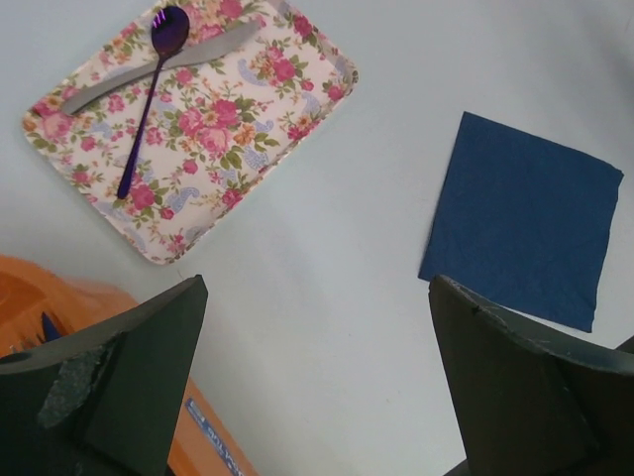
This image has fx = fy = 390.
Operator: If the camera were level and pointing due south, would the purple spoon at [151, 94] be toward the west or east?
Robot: east
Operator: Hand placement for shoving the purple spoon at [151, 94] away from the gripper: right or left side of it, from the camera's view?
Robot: right
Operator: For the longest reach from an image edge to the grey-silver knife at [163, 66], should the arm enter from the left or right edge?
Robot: right
